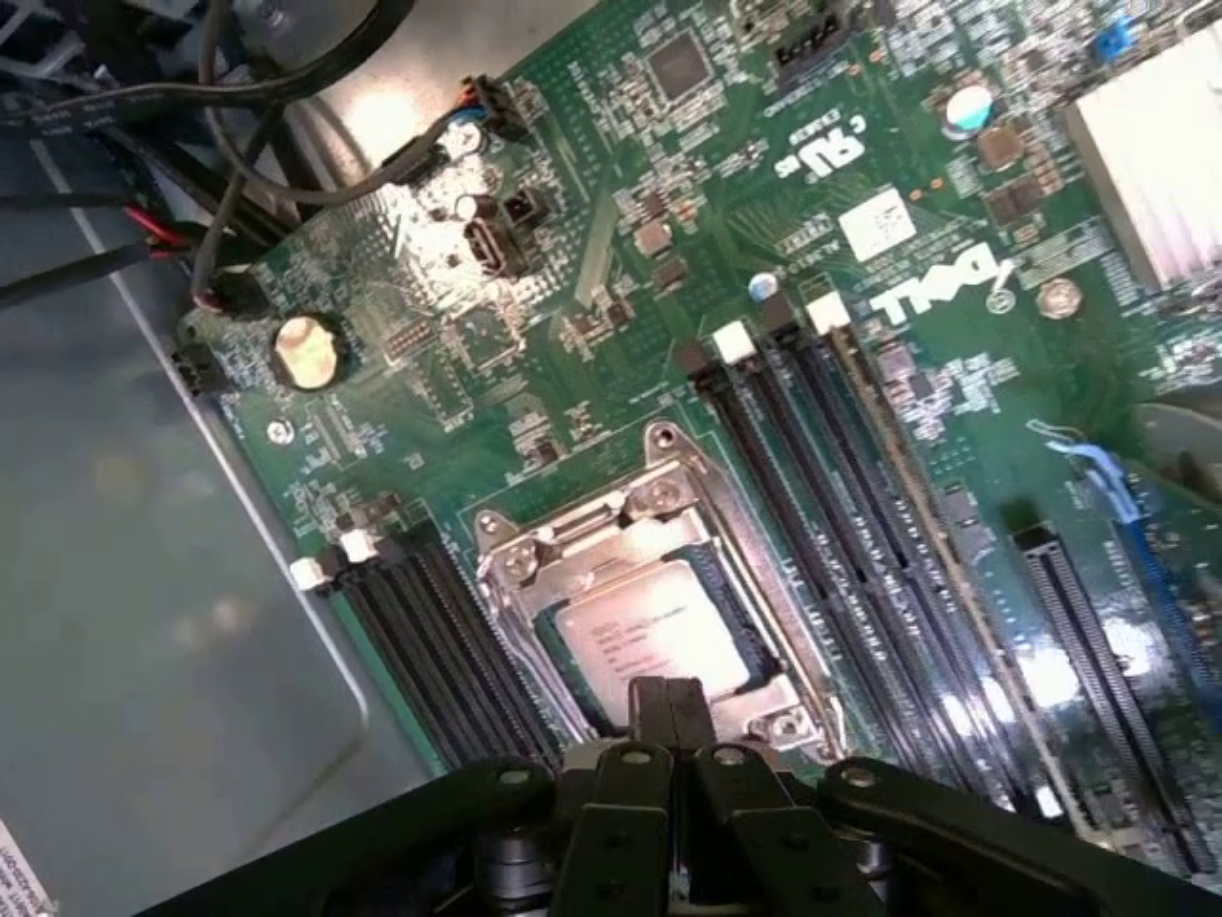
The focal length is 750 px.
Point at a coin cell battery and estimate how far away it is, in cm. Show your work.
Position in the image: (304, 348)
Edges: (306, 316), (306, 390)
Size in the image = 390 - 316 = 74 px
Actual size: about 2.1 cm
Depth = focal length * actual size / size in the image = 750 * 2.1 / 74 = 21.3 cm
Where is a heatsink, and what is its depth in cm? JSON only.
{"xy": [1148, 155], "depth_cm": 14.4}
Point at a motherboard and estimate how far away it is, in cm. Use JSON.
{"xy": [411, 251], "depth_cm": 20.0}
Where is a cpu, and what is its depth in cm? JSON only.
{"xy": [640, 640], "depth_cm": 20.0}
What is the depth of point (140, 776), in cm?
16.7
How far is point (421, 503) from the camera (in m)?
0.22
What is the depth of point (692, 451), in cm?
19.2
